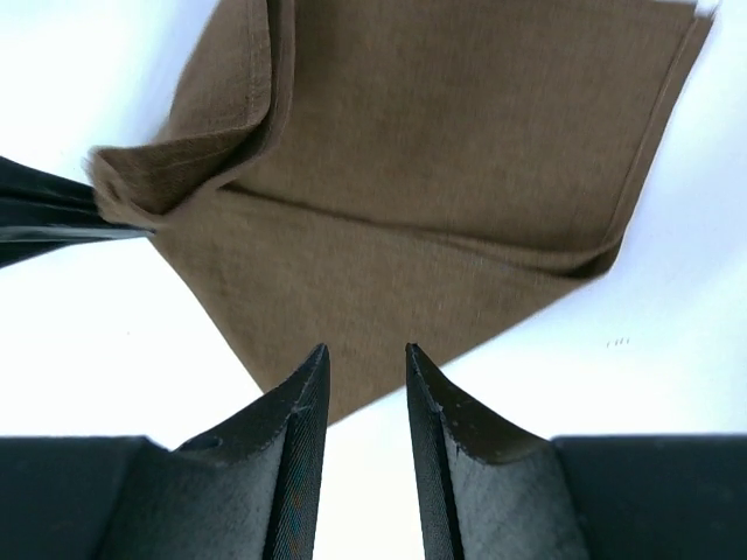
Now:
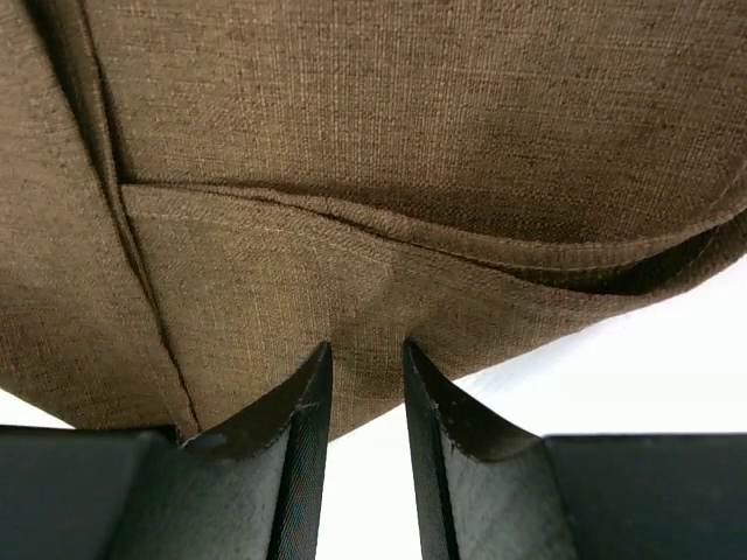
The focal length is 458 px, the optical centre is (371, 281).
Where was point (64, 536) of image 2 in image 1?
on the gripper
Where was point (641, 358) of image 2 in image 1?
[556, 419]
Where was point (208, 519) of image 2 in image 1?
on the gripper
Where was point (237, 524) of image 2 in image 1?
on the gripper
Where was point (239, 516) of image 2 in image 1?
on the gripper
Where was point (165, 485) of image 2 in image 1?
on the gripper
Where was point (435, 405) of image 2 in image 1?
on the gripper
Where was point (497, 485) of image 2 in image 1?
on the gripper
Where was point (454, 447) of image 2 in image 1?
on the gripper
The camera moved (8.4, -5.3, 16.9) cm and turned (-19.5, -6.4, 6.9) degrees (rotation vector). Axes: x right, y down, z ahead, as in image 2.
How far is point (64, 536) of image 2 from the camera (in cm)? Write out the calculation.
Same point in image 1: it moves with the camera, so can't triangulate
Estimated depth ≈ 2.9 cm
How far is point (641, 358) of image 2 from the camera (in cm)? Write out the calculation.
Same point in image 1: (556, 419)
Lens distortion: small
Corrected for the turn = (556, 419) rotated by (19.5, 6.4, -6.9) degrees = (617, 236)
Disparity in y = 236 − 358 = -122 px
Pixels from centre = 236 − 281 = -45 px
Depth = (focal length × move down − pixels from centre × move ahead) ÷ disparity = (458 × (-5.3) − (-45) × 16.9) ÷ (-122) = (-2427.4 − (-760.5)) ÷ (-122) = -1666.9 ÷ (-122) = 13.7 cm
